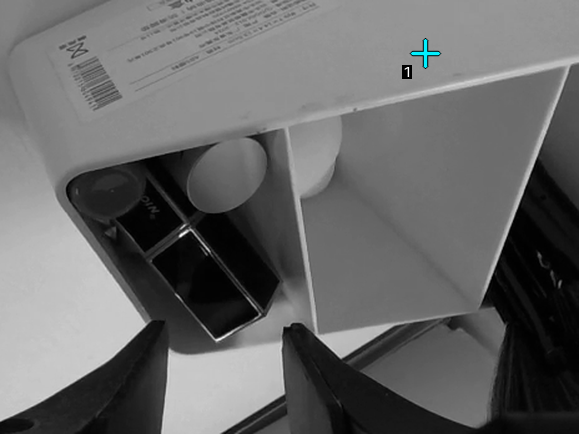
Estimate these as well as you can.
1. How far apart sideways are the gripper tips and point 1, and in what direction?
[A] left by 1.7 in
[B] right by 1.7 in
B
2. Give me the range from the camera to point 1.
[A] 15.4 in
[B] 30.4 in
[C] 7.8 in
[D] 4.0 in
D
